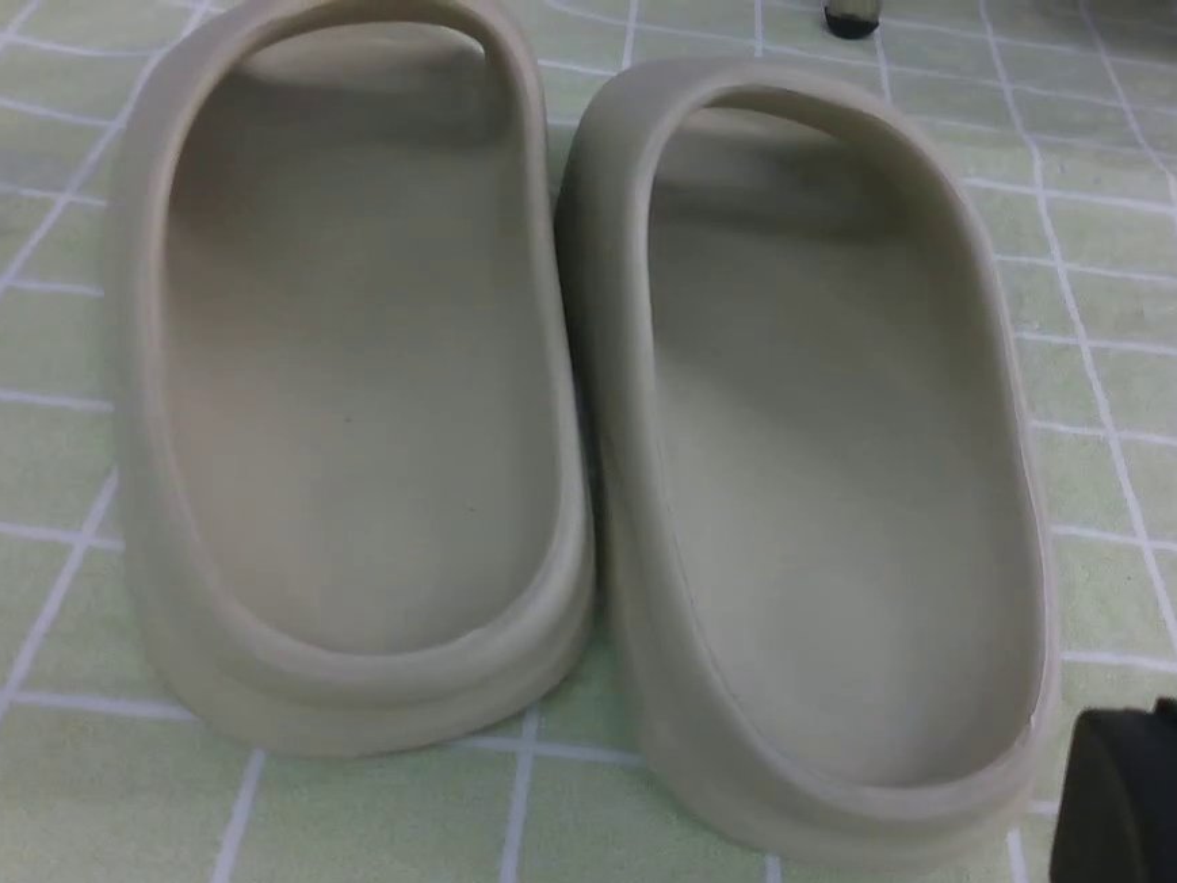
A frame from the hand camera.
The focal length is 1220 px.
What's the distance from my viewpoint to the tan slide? ~27.9 cm
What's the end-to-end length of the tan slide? ~16.6 cm
